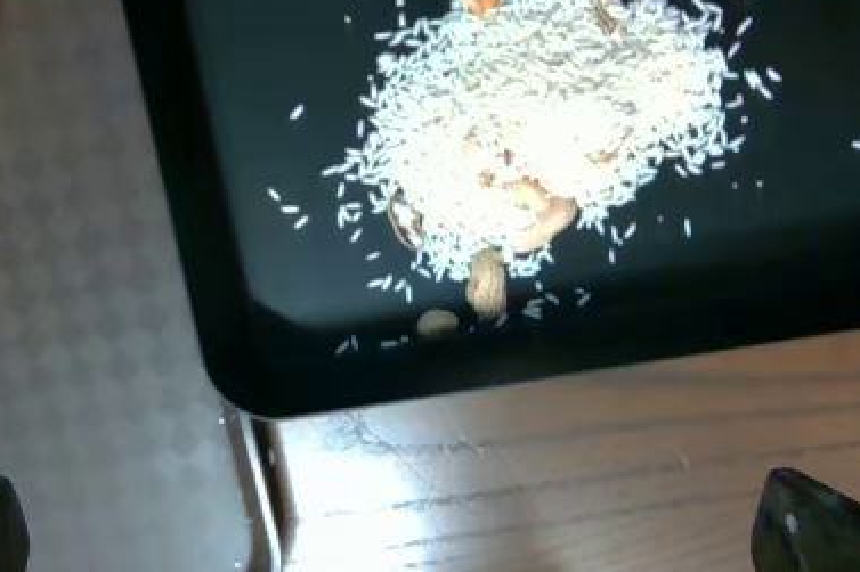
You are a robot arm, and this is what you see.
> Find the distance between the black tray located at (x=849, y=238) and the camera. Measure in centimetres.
27.4
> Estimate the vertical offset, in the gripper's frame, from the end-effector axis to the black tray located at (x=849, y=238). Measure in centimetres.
down 3.2
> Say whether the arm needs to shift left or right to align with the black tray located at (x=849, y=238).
right
